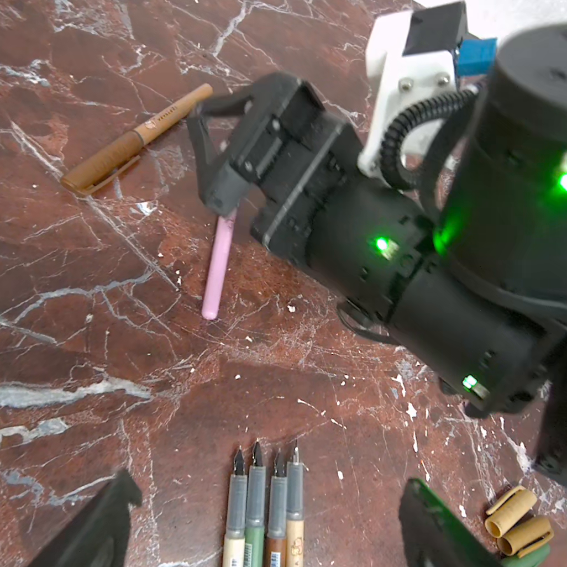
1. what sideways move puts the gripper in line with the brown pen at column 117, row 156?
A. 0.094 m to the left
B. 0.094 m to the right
A
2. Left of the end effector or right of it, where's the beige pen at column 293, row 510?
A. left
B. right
B
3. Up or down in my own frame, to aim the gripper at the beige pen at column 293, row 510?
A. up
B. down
B
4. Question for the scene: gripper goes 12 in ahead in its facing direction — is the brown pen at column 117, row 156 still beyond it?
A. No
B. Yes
A
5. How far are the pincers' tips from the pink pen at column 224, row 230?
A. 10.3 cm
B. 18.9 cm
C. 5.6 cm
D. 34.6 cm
B
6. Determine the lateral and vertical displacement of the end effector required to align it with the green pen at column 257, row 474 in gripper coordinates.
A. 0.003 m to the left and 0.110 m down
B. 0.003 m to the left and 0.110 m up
A
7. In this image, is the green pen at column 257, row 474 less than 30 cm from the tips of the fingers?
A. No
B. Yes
B
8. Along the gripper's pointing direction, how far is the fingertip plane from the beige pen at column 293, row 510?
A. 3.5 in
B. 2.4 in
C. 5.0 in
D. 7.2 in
A
